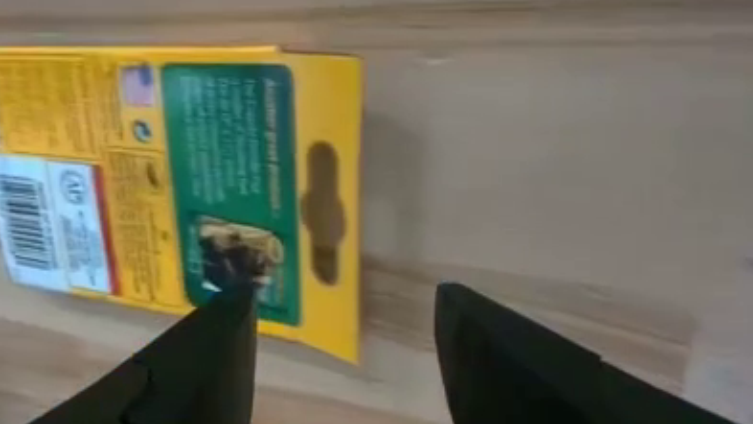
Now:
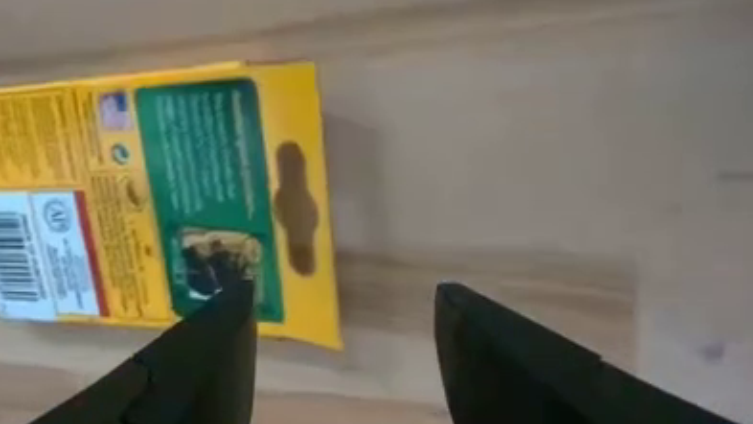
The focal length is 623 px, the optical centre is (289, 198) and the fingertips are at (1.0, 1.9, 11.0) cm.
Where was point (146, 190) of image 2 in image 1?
[166, 173]
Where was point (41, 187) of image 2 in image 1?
[58, 156]
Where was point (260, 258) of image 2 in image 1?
[281, 258]
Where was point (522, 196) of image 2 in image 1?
[574, 226]
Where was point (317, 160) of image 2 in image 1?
[350, 164]
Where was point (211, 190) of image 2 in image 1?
[235, 182]
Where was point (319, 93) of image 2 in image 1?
[361, 91]
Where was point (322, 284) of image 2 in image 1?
[344, 294]
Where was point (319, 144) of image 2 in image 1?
[354, 148]
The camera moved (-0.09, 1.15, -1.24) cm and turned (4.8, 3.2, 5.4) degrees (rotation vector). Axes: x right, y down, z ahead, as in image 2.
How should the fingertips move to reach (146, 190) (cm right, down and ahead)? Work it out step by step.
Same point in image 1: (166, 173)
Lens distortion: small
Corrected for the turn = (166, 173) rotated by (-4.8, -3.2, -5.4) degrees = (130, 239)
Shift in y = 239 - 190 = 49 px
Pixels from centre = 239 - 198 = 41 px
Depth = (focal length × move down - pixels from centre × move ahead) / shift = (623 × 1.15 - 41 × (-1.24)) / 49 = (716.45 - (-50.84)) / 49 = 767.29 / 49 = 15.7 cm
Right of the camera = (x - centre x) × depth / focal length = (146 - 289) × 15.7 / 623 = -3.6 cm
Down from the camera = (y - centre y) × depth / focal length = (190 - 198) × 15.7 / 623 = -0.2 cm
Offset = (right, down, depth) - fingertips = (-3.6, -0.2, 15.7) - (1.0, 1.9, 11.0) = (-4.6, -2.1, 4.7) cm
Would closing now pinch that exact spot? no
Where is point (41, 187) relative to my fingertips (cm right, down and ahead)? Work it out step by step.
Same point in image 1: (58, 156)
Lens distortion: small
Corrected for the turn = (58, 156) rotated by (-4.8, -3.2, -5.4) degrees = (17, 232)
Shift in y = 232 - 187 = 45 px
Pixels from centre = 232 - 198 = 34 px
Depth = (focal length × move down - pixels from centre × move ahead) / shift = (623 × 1.15 - 34 × (-1.24)) / 45 = (716.45 - (-42.16)) / 45 = 758.61 / 45 = 16.9 cm
Right of the camera = (x - centre x) × depth / focal length = (41 - 289) × 16.9 / 623 = -6.7 cm
Down from the camera = (y - centre y) × depth / focal length = (187 - 198) × 16.9 / 623 = -0.3 cm
Offset = (right, down, depth) - fingertips = (-6.7, -0.3, 16.9) - (1.0, 1.9, 11.0) = (-7.7, -2.2, 5.9) cm
Would closing now pinch that exact spot? no
